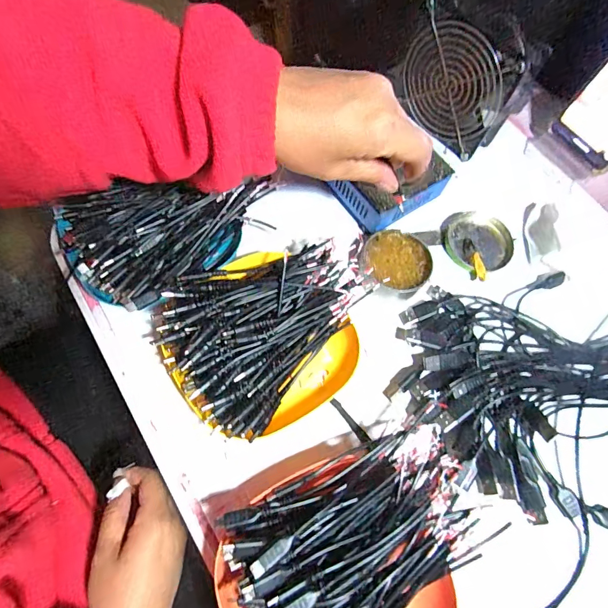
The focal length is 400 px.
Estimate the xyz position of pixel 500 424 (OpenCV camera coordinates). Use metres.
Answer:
(0.157, 0.096, 0.320)

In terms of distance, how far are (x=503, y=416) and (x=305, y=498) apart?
172 millimetres

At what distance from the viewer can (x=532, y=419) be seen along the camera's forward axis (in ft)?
1.044

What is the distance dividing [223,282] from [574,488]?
1.038 ft

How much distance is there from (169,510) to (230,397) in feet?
0.446

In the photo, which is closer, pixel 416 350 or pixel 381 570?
pixel 381 570

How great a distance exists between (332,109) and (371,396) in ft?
0.720

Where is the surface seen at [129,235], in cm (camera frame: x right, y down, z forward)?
(-14.5, -5.7, 33.2)

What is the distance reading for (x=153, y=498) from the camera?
0.336 meters

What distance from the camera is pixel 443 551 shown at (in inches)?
10.16

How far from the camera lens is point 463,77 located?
0.391 meters

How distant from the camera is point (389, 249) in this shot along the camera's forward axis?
0.373 metres

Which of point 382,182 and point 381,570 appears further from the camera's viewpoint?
point 382,182

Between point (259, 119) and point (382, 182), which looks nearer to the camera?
point (259, 119)

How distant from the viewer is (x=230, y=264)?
0.334 metres

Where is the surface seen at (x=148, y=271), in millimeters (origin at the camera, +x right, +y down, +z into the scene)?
(-124, -26, 320)

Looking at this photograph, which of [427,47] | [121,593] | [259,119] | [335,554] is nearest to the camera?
[259,119]

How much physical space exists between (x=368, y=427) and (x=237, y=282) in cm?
15.8

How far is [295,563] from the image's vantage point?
24.4 cm

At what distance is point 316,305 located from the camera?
31.7cm

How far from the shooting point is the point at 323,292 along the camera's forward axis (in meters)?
0.320

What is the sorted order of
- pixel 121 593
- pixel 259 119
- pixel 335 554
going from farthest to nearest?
pixel 121 593, pixel 335 554, pixel 259 119

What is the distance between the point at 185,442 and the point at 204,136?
0.220 m
